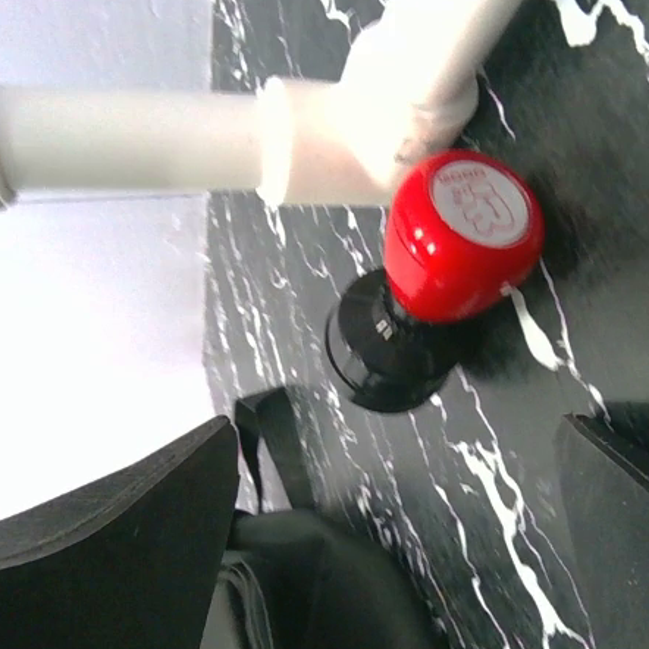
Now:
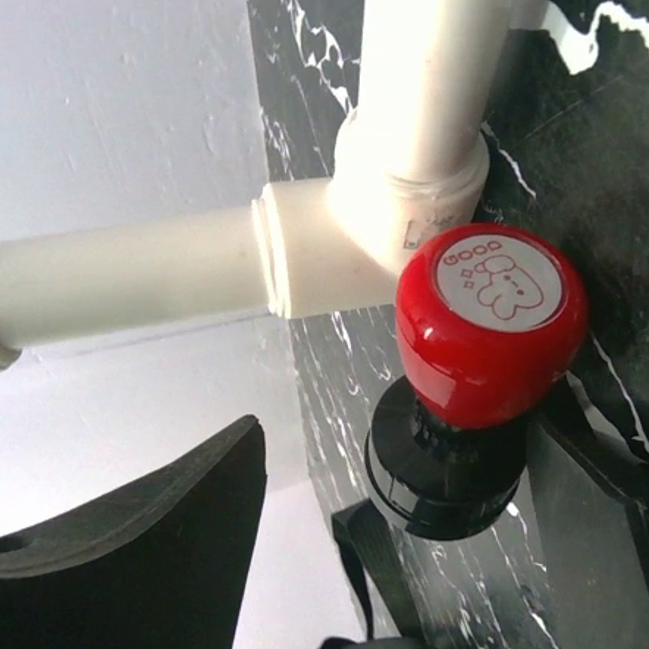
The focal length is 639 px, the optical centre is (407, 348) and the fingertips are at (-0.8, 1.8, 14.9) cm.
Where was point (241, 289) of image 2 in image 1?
[240, 173]
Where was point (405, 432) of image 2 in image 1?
[367, 318]
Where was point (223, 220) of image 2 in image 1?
[233, 106]
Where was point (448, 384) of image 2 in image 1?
[423, 282]
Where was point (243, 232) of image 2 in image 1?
[251, 120]
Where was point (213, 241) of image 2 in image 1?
[223, 124]
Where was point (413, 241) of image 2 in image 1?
[403, 156]
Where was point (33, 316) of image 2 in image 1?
[45, 164]
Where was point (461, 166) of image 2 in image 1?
[458, 99]
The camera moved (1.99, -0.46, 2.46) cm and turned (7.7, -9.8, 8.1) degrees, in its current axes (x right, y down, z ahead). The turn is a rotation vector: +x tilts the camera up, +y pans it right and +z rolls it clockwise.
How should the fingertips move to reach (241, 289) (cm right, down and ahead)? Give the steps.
In image 1: (240, 173)
Lens distortion: small
Corrected for the turn = (240, 173) rotated by (-7.7, 9.8, -8.1) degrees = (340, 283)
Shift in x = 340 − 241 = 99 px
Pixels from centre = 340 − 407 = -67 px
Depth = (focal length × move right − pixels from centre × move ahead) / shift = (639 × 1.99 − (-67) × 2.46) / 99 = (1271.61 − (-164.82)) / 99 = 1436.43 / 99 = 14.5 cm
Right of the camera = (x − centre x) × depth / focal length = (241 − 407) × 14.5 / 639 = -3.8 cm
Down from the camera = (y − centre y) × depth / focal length = (289 − 348) × 14.5 / 639 = -1.3 cm
Offset = (right, down, depth) − fingertips = (-3.8, -1.3, 14.5) − (-0.8, 1.8, 14.9) = (-3.0, -3.1, -0.4) cm
If I closed now, would that point be between the fingertips? no
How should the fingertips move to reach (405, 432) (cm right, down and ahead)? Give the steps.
In image 1: (367, 318)
Lens distortion: small
Corrected for the turn = (367, 318) rotated by (-7.7, 9.8, -8.1) degrees = (479, 402)
Shift in x = 479 − 405 = 74 px
Pixels from centre = 479 − 407 = 72 px
Depth = (focal length × move right − pixels from centre × move ahead) / shift = (639 × 1.99 − 72 × 2.46) / 74 = (1271.61 − 177.12) / 74 = 1094.49 / 74 = 14.8 cm
Right of the camera = (x − centre x) × depth / focal length = (405 − 407) × 14.8 / 639 = 0.0 cm
Down from the camera = (y − centre y) × depth / focal length = (432 − 348) × 14.8 / 639 = 1.9 cm
Offset = (right, down, depth) − fingertips = (0.0, 1.9, 14.8) − (-0.8, 1.8, 14.9) = (0.8, 0.1, -0.1) cm
If I closed now, would that point be between the fingertips? yes
